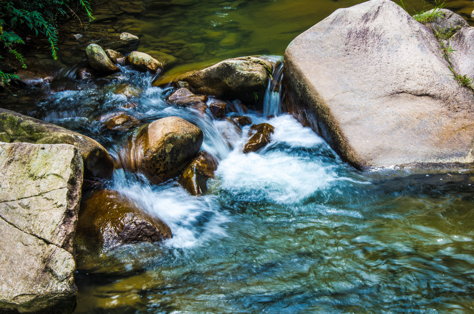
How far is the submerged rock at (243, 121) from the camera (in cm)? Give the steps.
Edges: (233, 121), (251, 119)
Physical span: about 33.4 cm
Span in pixels = sqrt((251 - 233)^2 + (121 - 119)^2) = 18 px
Focal length: about 280 px
Depth = focal length * physical span / span in pixels = 280 * 33.4 / 18 = 519.6 cm
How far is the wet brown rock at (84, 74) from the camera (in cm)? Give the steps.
Edges: (76, 74), (94, 73)
Physical span: about 39.3 cm
Span in pixels = sqrt((94 - 76)^2 + (74 - 73)^2) = 18 px
Depth = focal length * physical span / span in pixels = 280 * 39.3 / 18 = 611.3 cm
